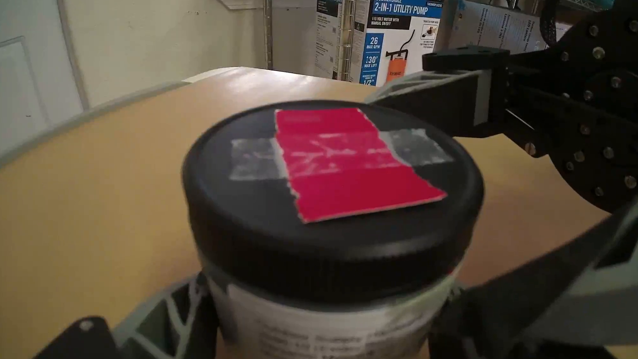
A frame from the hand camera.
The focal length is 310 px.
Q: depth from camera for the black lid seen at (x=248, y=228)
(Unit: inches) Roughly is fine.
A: 2
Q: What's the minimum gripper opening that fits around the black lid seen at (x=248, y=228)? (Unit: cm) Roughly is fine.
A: 6
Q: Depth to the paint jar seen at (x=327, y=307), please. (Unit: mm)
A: 60
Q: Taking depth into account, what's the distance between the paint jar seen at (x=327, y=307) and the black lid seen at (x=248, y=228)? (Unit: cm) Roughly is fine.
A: 2
